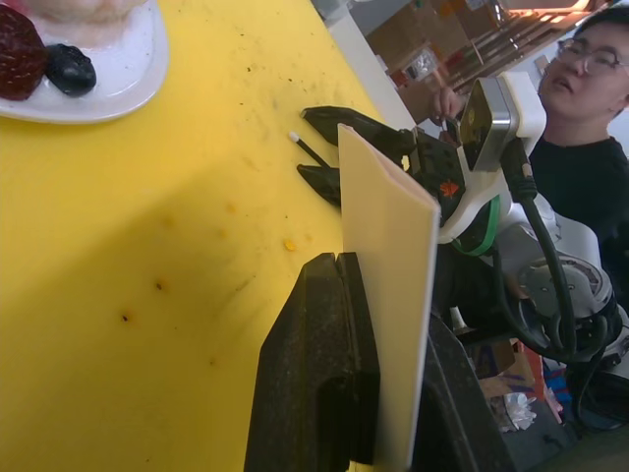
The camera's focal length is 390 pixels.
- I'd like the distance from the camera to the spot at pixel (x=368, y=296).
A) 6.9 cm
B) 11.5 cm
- A) 6.9 cm
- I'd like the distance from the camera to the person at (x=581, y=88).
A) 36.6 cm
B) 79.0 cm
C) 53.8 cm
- B) 79.0 cm
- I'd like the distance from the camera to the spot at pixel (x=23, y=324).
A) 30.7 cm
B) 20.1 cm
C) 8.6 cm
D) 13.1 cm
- C) 8.6 cm
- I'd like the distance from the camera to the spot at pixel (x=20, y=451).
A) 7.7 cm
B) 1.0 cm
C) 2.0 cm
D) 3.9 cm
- A) 7.7 cm
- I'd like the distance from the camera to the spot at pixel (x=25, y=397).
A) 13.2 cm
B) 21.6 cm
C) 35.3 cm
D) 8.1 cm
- D) 8.1 cm
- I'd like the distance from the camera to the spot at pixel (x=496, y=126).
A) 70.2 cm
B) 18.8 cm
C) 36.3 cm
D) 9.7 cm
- B) 18.8 cm
